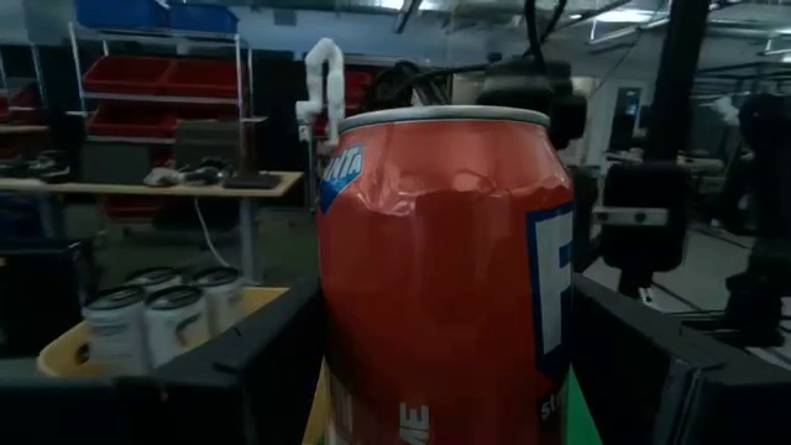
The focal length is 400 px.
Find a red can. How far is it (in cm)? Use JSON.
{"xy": [446, 193], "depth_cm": 7.6}
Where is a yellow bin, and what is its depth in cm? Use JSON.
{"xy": [58, 362], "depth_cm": 38.0}
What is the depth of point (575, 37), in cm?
478.7
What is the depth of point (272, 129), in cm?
338.9
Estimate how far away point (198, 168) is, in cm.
236.3
